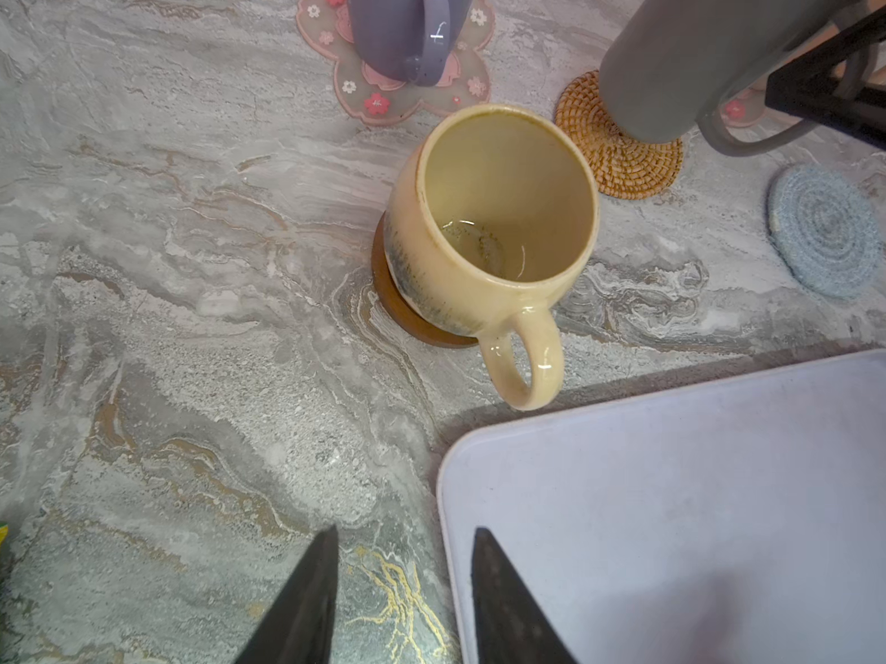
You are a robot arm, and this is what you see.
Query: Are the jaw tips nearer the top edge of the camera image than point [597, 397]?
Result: No.
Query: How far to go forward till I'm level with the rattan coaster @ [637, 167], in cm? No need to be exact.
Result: Something like 25 centimetres.
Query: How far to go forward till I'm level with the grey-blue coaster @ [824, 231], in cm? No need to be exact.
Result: Something like 25 centimetres.
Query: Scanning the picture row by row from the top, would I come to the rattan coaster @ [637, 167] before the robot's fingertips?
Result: Yes.
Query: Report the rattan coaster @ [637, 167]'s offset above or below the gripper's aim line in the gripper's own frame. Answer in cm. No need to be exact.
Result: The gripper should go 6 centimetres up.
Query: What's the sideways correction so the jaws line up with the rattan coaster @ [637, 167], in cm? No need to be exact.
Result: Just about 18 centimetres right.
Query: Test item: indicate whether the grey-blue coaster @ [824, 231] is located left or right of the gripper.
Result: Pretty sure it's right.
